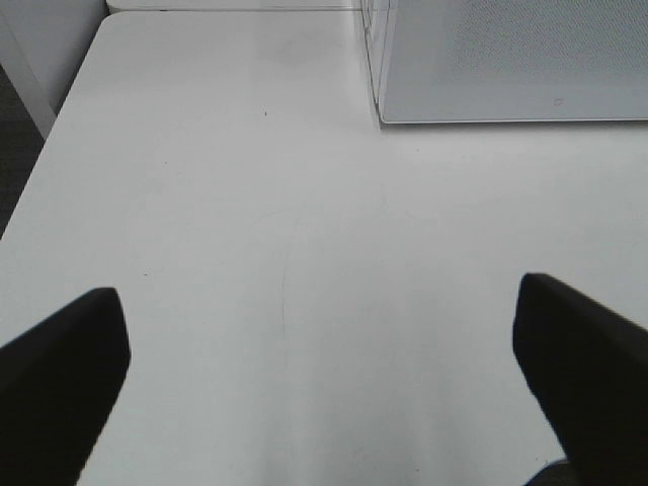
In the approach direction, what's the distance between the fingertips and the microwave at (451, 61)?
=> about 15.3 inches
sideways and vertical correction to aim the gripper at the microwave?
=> 5.0 inches to the right, 1.8 inches up
